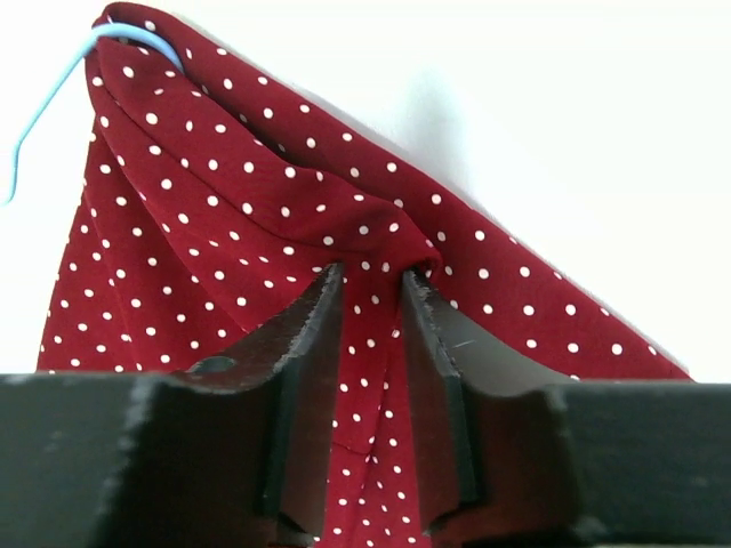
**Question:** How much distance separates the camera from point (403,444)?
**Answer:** 17.2 cm.

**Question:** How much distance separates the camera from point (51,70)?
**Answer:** 19.6 cm.

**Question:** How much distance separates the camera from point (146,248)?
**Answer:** 17.7 cm.

